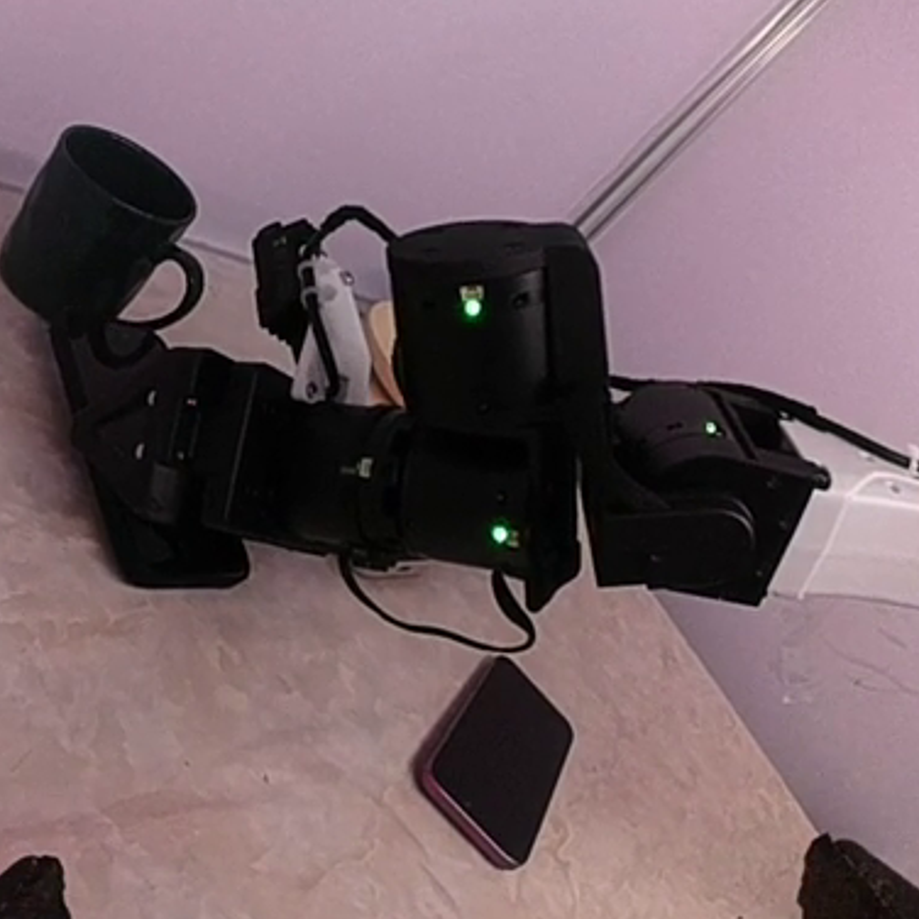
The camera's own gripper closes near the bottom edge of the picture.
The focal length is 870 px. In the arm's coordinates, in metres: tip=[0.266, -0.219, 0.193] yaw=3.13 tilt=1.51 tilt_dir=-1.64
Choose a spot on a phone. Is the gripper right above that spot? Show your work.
Phone: at (490, 761)
Where the gripper would land: below the picture
Gap right in the picture ≈ 0.190 m
Gap up in the picture ≈ 0.240 m
Picture right, in the arm's axes = (cos(yaw), sin(yaw)) = (cos(3.13), sin(3.13)) = (-1.000, 0.012)
Picture up, in the arm's axes = (-sin(yaw), cos(yaw)) = (-0.012, -1.000)
Move = gap right * picture right + gap up * picture up = 0.190 * (-1.000, 0.012) + 0.240 * (-0.012, -1.000) = (-0.193, -0.238) m
Target = tip + move = (0.266, -0.219) + (-0.193, -0.238) = (0.073, -0.457) m
Length of the move = sqrt((-0.193)^2 + (-0.238)^2) = 0.306 m
Lined up (within 0.02 m)? 0.306 >= 0.02, so no
